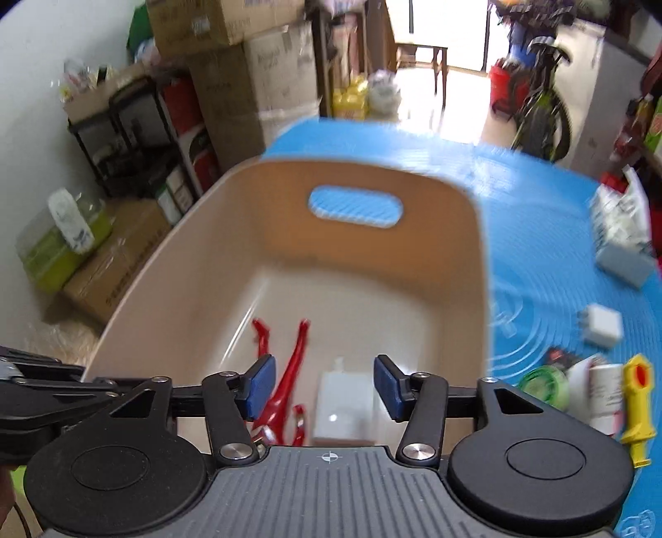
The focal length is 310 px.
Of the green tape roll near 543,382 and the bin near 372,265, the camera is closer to the green tape roll.
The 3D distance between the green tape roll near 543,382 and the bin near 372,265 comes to 189 millimetres.
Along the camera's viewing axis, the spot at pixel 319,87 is 1062 millimetres out.
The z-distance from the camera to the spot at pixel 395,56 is 1455 millimetres.
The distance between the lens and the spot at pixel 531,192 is 378 millimetres.
